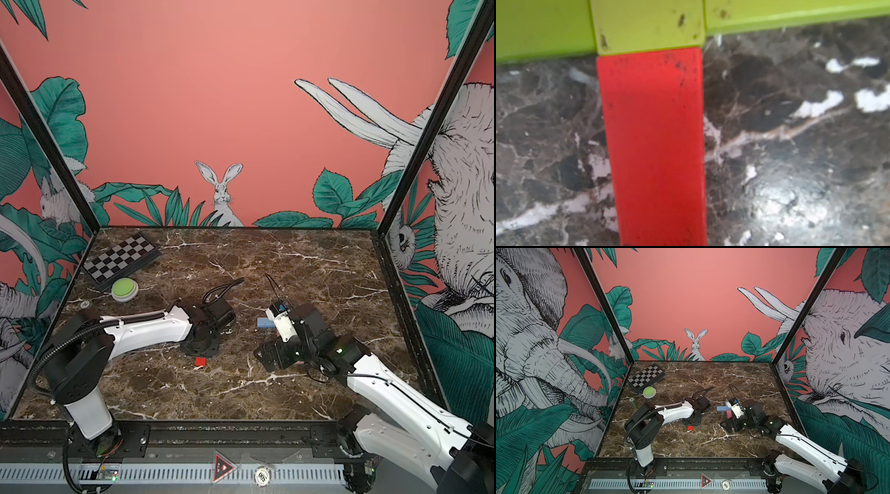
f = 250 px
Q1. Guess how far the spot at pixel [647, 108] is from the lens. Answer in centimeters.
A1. 7.1 cm

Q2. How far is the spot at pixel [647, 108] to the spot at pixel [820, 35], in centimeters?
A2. 5.7 cm

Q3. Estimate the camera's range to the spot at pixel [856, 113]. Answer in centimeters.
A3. 8.9 cm

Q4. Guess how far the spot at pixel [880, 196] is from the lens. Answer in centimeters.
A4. 9.3 cm

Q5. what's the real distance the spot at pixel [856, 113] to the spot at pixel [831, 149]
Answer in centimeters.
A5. 1.3 cm

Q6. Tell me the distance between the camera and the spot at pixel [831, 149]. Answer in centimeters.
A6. 9.0 cm

